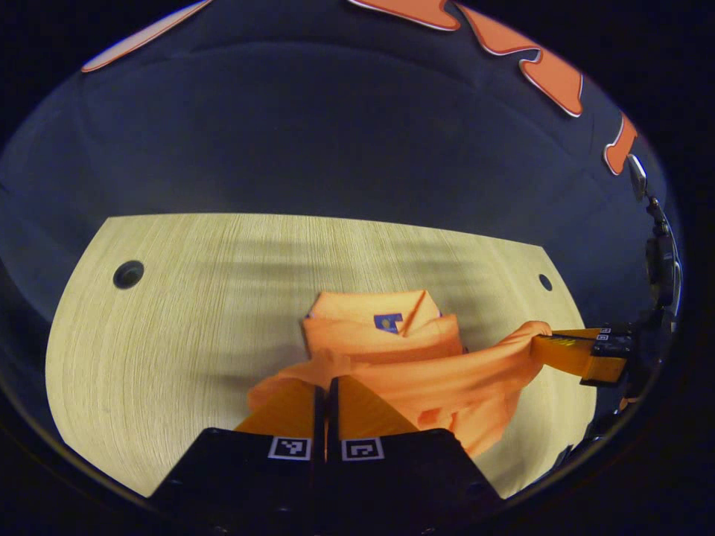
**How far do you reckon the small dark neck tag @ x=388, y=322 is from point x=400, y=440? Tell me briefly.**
Just about 24 cm.

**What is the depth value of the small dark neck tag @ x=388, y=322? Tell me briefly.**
Maybe 31 cm.

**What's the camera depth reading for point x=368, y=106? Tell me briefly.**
It's about 22 cm away.

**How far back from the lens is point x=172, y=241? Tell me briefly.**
It's 32 cm away.

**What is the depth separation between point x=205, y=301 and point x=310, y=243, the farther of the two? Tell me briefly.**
My estimate is 11 cm.

